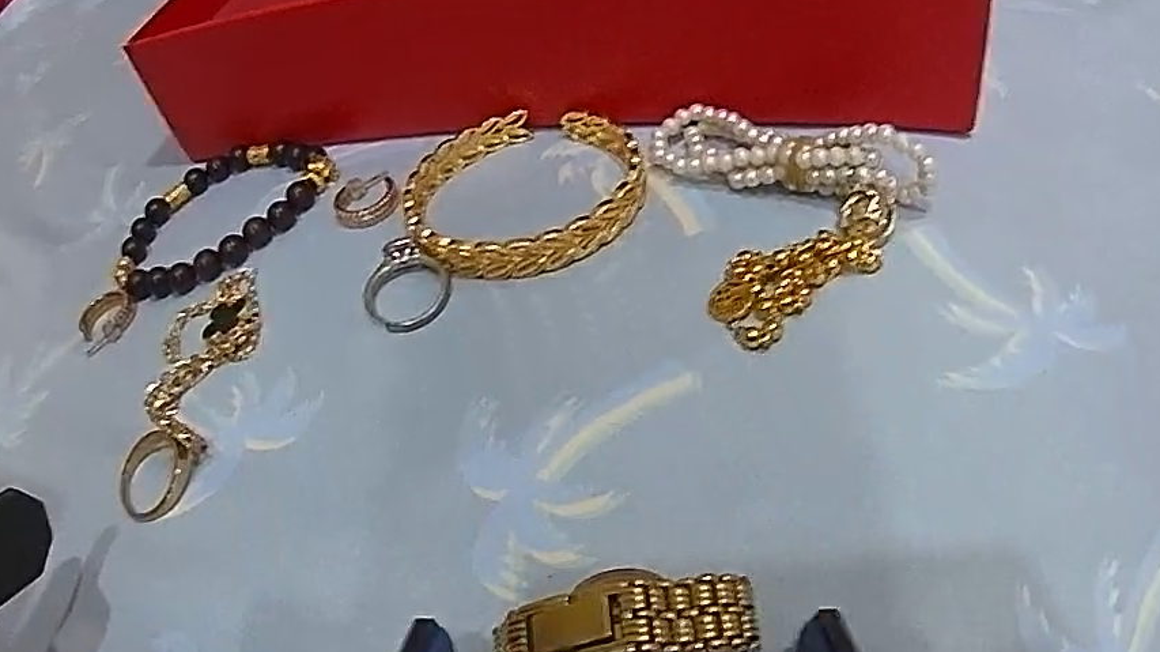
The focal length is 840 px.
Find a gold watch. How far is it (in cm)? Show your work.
Position in the image: (624, 641)
Edge pixels: (494, 645), (759, 645)
Span in pixels = 759 − 494 = 265 px
Real span ≈ 4.1 cm
Depth = focal length × real span ÷ span in pixels = 840 × 4.1 ÷ 265 = 13.0 cm
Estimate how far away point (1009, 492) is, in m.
0.14
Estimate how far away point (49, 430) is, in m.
0.18
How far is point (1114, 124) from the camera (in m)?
0.19
